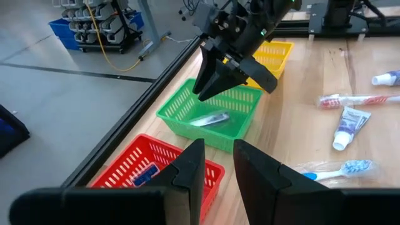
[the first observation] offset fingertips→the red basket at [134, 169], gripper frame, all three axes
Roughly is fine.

11 cm to the left, 13 cm down and 17 cm forward, relative to the hand.

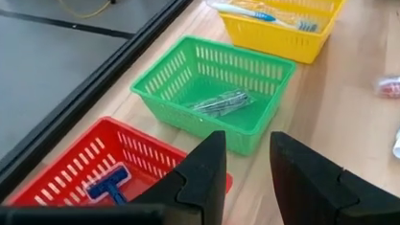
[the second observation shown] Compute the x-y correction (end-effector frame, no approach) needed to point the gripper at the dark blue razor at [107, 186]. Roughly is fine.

Just 12 cm to the left and 13 cm down.

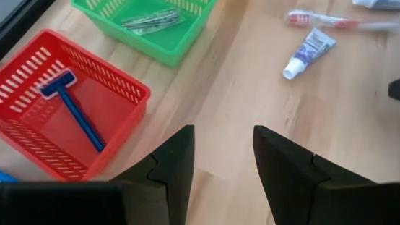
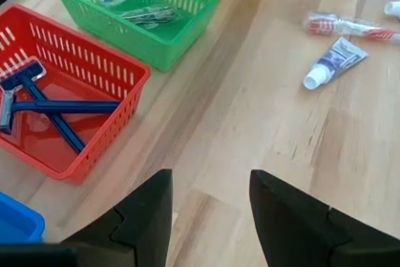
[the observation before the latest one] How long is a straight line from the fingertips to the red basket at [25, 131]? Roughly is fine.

About 25 cm.

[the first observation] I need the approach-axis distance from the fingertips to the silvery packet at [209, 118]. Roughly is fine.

Estimated 25 cm.

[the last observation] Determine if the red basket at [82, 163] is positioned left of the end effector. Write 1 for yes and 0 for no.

1

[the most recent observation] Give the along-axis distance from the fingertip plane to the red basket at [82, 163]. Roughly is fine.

Close to 11 cm.

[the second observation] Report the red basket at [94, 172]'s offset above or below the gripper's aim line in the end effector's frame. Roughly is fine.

Roughly 12 cm down.

